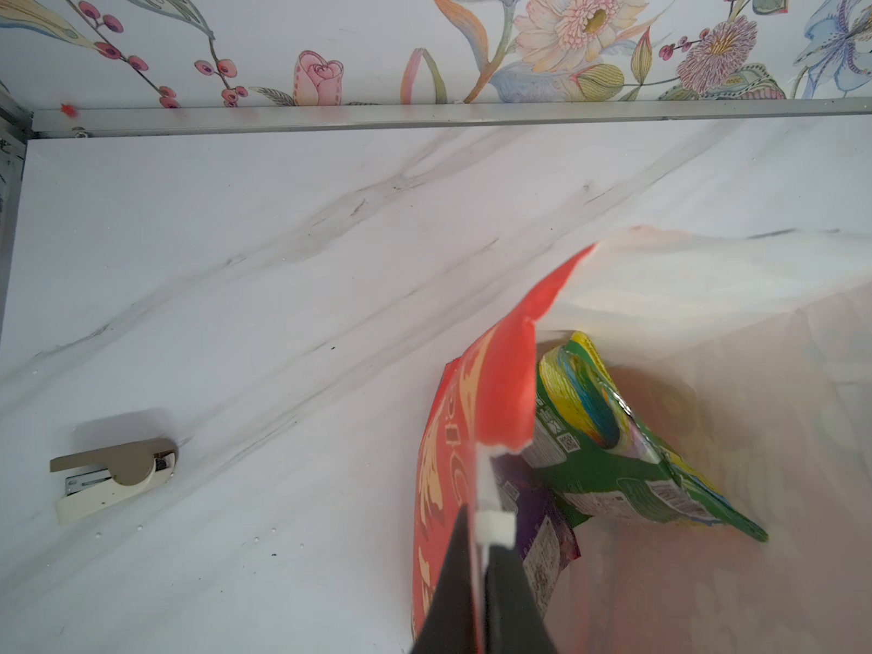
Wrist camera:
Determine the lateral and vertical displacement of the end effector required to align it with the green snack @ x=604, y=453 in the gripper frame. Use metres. The gripper should go 0.059 m right and 0.047 m down.
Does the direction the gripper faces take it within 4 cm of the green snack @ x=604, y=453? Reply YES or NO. NO
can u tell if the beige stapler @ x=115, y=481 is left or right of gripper Easy: left.
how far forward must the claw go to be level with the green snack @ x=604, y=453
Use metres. Still 0.069 m.
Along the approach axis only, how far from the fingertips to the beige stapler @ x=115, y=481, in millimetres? The beige stapler @ x=115, y=481 is 109 mm ahead.
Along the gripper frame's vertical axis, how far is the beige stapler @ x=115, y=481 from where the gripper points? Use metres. You'd move 0.112 m down.
